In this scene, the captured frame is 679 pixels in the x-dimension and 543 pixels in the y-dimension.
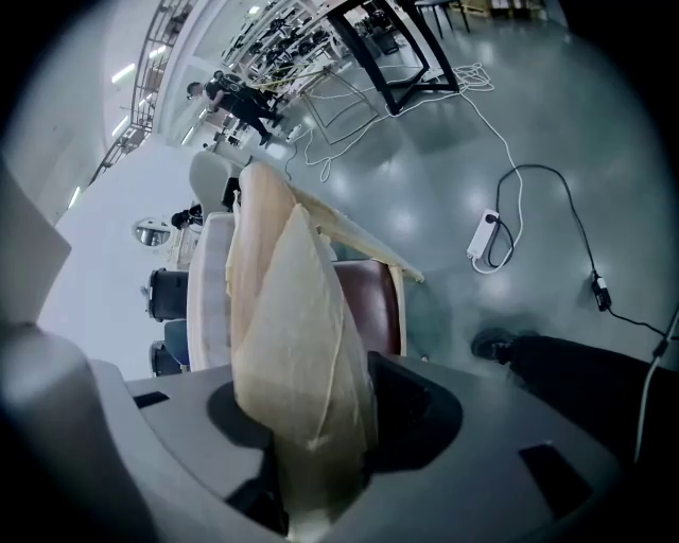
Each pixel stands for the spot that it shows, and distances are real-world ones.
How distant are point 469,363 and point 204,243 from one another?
36.37 inches

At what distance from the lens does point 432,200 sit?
61.9 centimetres

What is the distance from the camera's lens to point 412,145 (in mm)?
685

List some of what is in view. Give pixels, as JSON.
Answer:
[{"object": "power strip", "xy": [484, 237]}, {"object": "backrest", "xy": [371, 305]}]

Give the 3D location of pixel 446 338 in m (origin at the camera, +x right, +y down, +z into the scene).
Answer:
(0.429, 0.244, 0.529)

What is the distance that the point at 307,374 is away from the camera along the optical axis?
62 millimetres

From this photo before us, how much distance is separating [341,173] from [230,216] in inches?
34.62

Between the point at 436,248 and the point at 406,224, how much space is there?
179mm

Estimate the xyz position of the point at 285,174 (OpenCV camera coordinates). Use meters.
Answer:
(-0.508, -1.042, 1.441)

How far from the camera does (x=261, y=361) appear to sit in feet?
0.20

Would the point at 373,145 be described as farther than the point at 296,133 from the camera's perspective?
No

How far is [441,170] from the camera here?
1.938ft

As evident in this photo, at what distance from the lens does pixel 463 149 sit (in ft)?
1.71

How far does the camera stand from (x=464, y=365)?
46.7 cm

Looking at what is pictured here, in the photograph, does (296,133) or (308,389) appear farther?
(296,133)

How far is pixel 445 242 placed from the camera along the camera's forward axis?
57.6 centimetres

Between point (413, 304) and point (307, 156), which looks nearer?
point (413, 304)

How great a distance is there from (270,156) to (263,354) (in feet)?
8.60
